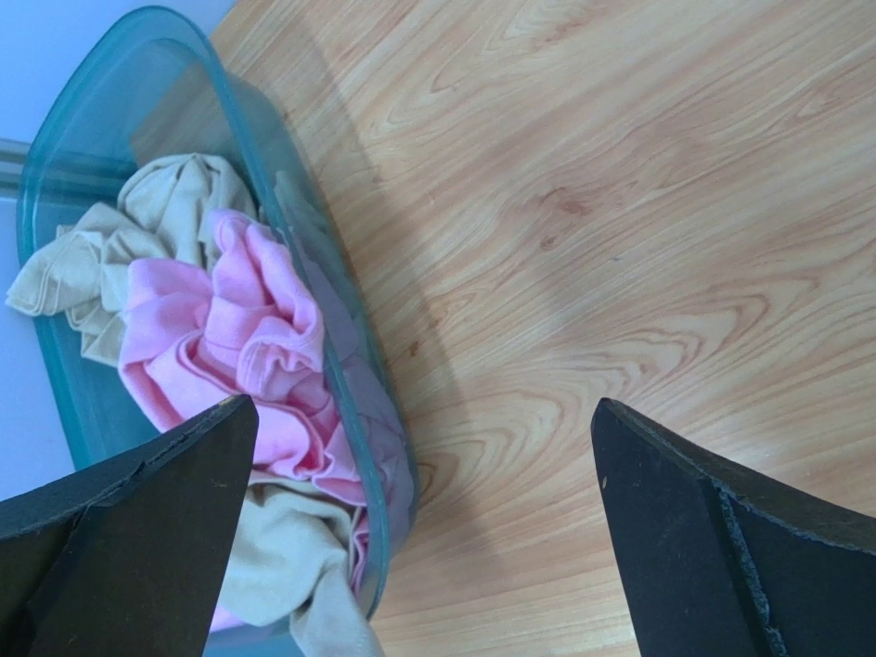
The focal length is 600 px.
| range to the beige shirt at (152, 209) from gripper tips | 34.3 cm |
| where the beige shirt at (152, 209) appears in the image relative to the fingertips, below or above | Above |
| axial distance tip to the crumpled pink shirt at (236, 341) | 8.0 cm |
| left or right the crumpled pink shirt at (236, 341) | Left |
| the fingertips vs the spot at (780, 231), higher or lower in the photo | Lower |
